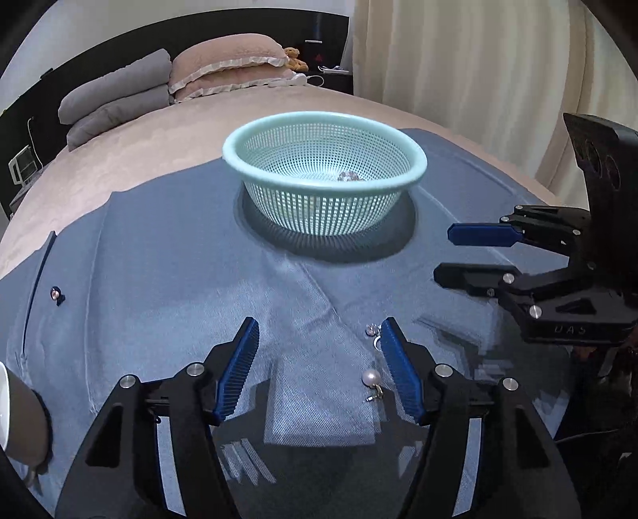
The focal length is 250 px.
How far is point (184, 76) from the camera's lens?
78.8 cm

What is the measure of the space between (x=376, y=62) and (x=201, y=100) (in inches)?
39.76

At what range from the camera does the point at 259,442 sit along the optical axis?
0.365 ft

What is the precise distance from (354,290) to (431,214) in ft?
0.51

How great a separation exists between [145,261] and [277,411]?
179 millimetres

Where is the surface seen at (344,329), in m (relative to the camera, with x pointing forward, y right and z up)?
(0.169, 0.020, -0.051)

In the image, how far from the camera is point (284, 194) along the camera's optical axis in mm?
175

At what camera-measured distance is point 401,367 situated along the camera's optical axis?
0.276 ft

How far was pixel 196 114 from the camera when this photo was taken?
0.59m

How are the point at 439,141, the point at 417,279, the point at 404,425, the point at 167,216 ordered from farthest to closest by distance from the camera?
the point at 439,141 → the point at 167,216 → the point at 417,279 → the point at 404,425

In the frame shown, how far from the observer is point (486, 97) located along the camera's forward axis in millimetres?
679

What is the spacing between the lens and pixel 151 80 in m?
0.68

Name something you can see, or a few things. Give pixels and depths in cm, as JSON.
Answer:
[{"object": "bed", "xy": [152, 131], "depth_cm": 50.2}, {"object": "blue cloth", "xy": [168, 280], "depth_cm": 18.3}]

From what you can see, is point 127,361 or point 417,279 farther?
point 417,279

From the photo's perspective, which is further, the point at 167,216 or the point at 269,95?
the point at 269,95

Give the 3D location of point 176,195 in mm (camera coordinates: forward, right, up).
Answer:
(265, -178, 81)

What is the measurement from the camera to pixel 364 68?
1.15 m

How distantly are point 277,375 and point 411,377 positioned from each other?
0.10 metres
